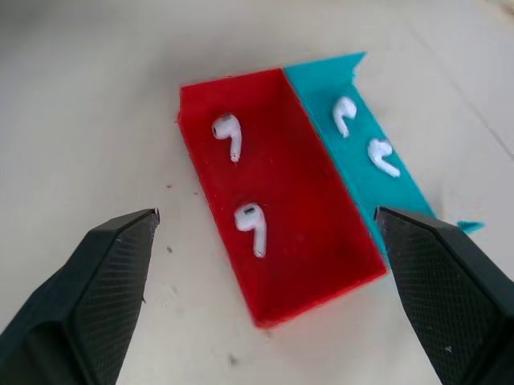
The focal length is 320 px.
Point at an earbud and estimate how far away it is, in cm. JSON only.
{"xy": [249, 216], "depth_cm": 20.6}
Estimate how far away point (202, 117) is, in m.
0.233
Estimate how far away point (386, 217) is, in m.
0.098
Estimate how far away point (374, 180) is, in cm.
24.6
